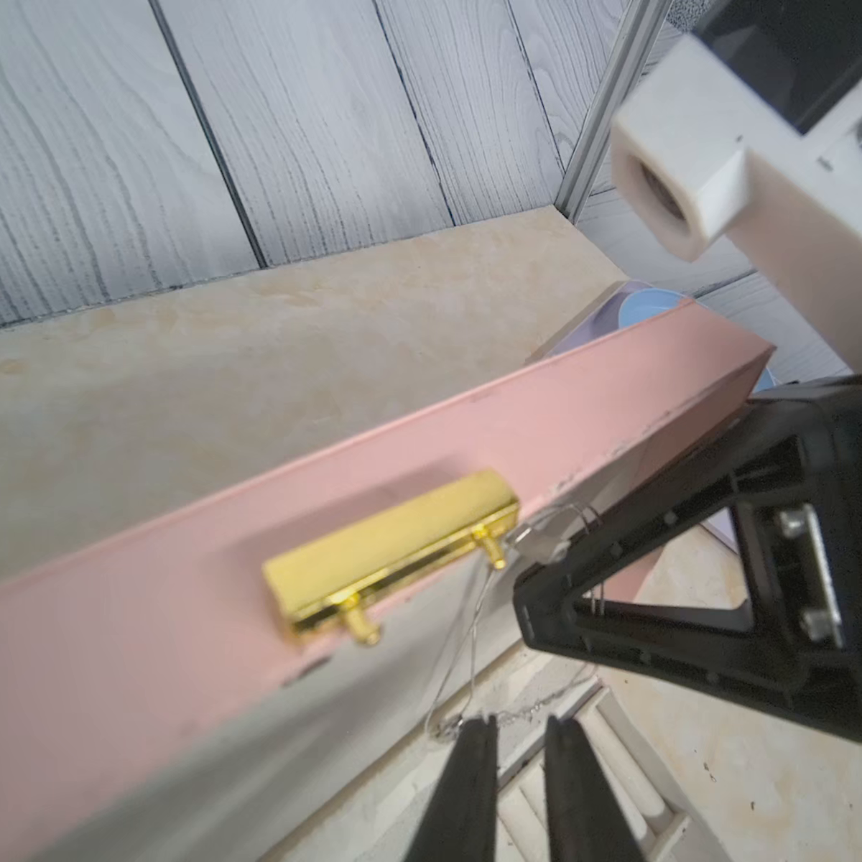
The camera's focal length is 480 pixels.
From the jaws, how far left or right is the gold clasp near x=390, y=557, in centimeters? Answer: 1.4 cm left.
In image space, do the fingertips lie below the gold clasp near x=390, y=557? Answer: Yes.
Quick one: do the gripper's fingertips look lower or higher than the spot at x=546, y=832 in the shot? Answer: Higher.
